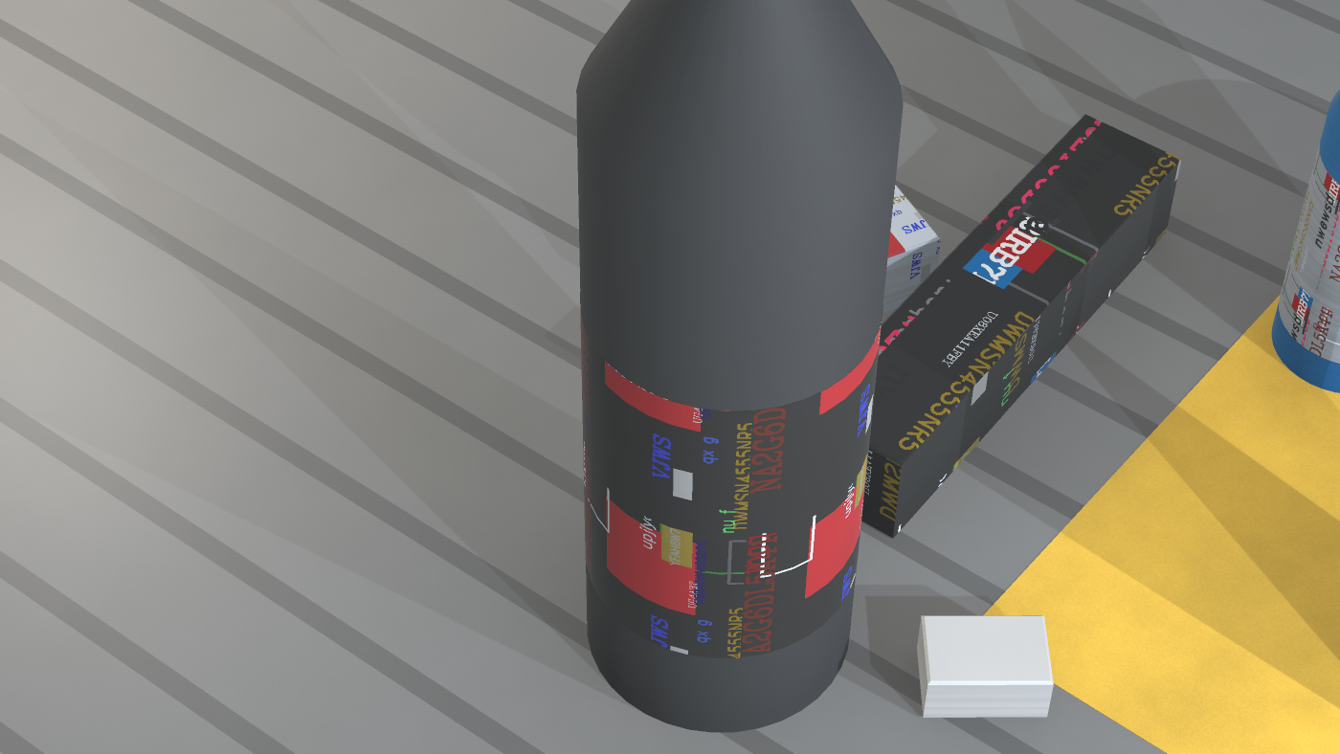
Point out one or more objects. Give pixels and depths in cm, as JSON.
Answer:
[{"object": "block", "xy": [984, 666], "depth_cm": 84.0}]

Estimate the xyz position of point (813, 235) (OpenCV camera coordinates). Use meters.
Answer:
(0.038, -0.037, 0.687)

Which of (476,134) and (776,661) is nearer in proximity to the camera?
(776,661)

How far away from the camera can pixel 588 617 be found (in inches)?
33.85

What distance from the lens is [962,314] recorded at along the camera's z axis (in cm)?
91.9

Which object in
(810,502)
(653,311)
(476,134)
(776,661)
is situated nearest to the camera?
(653,311)

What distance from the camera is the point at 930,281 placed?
36.60 inches

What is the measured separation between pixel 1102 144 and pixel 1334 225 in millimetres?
110

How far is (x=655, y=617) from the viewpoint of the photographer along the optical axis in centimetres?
81.0

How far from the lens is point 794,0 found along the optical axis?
661mm

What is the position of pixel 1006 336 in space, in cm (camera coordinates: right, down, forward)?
(11.7, -1.4, 91.2)

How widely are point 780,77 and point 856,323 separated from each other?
0.092 meters

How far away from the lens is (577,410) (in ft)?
3.082

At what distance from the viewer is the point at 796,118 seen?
0.669 m

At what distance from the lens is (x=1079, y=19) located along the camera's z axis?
3.582 feet

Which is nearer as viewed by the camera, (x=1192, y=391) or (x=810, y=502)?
(x=810, y=502)

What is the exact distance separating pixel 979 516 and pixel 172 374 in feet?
0.967
